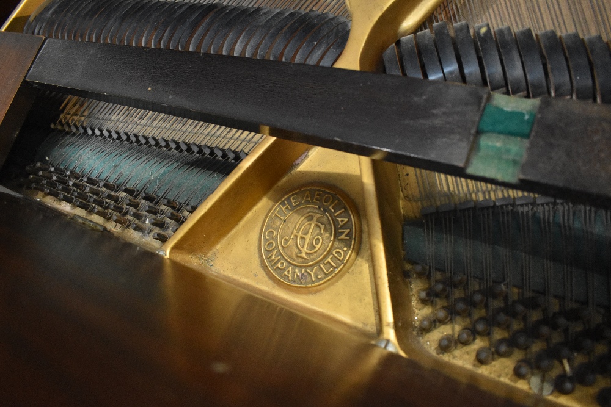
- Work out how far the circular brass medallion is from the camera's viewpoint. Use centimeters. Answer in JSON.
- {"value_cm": 66.0}
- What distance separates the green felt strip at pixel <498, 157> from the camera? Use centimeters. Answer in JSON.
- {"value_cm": 46.4}
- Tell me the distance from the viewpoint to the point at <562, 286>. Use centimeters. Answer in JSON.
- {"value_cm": 58.3}
